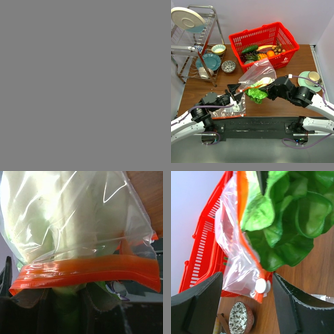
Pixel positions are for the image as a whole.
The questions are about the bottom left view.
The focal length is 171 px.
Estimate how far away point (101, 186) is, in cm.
10.9
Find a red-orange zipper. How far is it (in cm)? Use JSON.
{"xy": [89, 270], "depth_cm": 9.3}
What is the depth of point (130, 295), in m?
0.534
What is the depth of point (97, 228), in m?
0.108
